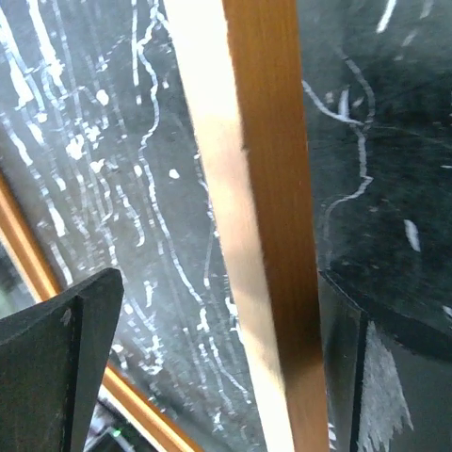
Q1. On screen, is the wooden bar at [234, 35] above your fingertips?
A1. yes

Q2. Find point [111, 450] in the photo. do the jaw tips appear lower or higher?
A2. higher

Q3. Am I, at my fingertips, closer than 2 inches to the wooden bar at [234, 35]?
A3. no

